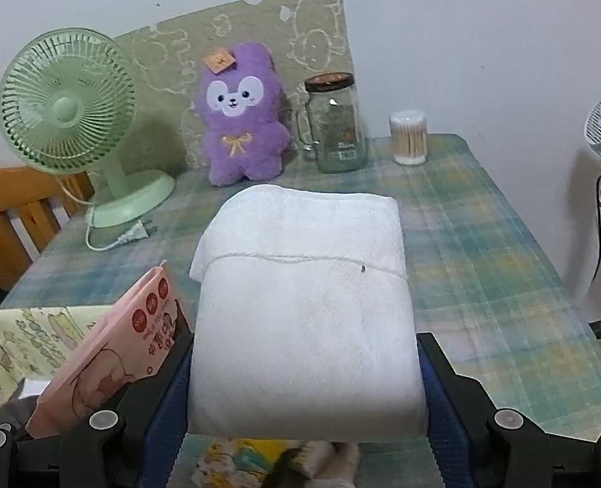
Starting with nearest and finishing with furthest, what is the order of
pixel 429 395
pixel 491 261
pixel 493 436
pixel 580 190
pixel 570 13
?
1. pixel 493 436
2. pixel 429 395
3. pixel 491 261
4. pixel 570 13
5. pixel 580 190

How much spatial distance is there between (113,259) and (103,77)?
250 mm

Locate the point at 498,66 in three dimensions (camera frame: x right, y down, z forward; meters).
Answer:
(0.340, -0.306, 0.575)

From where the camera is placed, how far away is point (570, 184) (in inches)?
26.97

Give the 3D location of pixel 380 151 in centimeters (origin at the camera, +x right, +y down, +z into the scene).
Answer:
(13.0, -15.0, 62.4)

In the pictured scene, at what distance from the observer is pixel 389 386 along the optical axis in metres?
0.095

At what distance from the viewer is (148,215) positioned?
593 mm

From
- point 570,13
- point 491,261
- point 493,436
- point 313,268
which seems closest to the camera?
point 493,436

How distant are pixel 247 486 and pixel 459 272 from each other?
269 millimetres

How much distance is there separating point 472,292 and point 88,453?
336 millimetres

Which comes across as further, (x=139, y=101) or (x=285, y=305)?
(x=139, y=101)

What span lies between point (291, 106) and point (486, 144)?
36.2cm

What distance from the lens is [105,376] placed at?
0.122 meters

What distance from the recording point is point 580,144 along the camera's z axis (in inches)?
25.04

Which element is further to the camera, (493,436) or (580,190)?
(580,190)

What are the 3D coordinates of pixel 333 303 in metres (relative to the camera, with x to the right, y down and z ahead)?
(0.009, 0.017, 0.111)

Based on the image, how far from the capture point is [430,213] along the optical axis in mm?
451

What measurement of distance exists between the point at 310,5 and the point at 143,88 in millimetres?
324

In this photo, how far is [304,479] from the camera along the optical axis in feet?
0.747

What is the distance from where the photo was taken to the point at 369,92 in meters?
0.625

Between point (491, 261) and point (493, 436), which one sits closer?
point (493, 436)

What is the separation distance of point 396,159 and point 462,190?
129 millimetres

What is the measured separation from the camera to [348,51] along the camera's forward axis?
1.933ft
